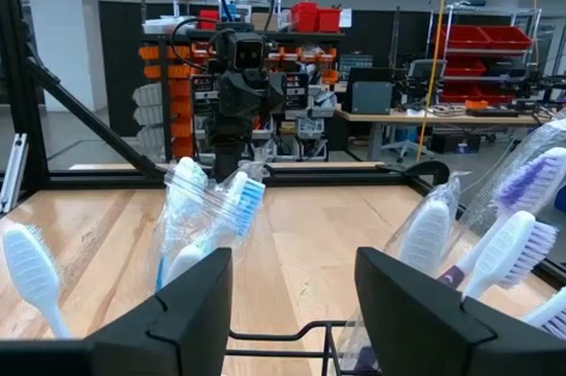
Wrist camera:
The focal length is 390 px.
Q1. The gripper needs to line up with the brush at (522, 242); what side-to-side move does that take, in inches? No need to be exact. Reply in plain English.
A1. The left/right gap between the gripper fingers and the brush at (522, 242) measures 3 in right.

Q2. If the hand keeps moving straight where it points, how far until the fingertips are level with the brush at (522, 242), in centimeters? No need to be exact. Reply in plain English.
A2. The fingertips would draw level with the brush at (522, 242) after a forward move of 3 cm.

